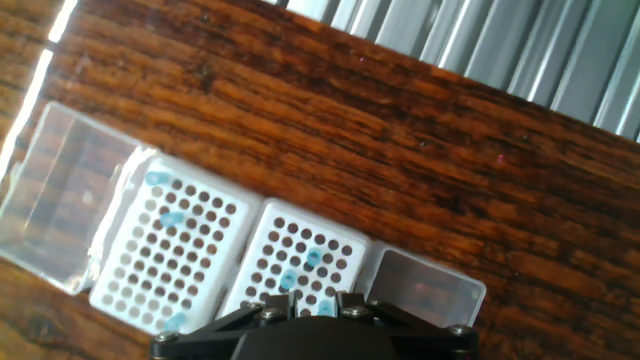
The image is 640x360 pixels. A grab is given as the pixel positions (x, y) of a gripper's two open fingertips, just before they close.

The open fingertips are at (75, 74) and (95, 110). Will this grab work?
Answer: No

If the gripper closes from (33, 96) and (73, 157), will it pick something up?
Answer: Yes

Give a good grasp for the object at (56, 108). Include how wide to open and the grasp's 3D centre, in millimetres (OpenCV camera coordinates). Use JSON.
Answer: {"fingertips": [[41, 105], [66, 148]], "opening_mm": 40, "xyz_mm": [-221, -40, 372]}

